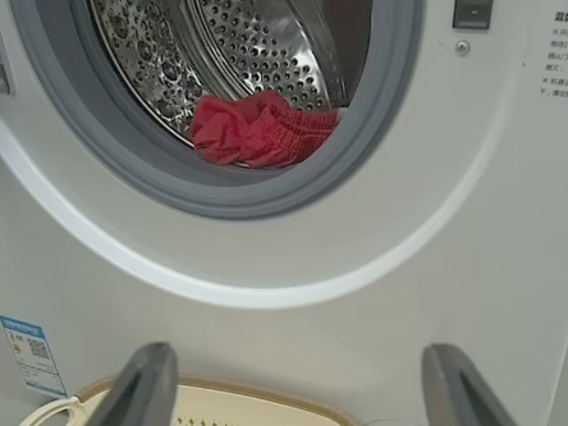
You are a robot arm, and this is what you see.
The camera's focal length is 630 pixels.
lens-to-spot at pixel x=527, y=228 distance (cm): 39.7
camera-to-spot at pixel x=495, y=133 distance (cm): 38.8
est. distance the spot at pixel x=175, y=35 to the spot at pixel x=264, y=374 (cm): 44.0
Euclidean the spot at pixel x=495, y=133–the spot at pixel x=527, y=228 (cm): 6.2
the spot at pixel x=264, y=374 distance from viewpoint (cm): 54.3
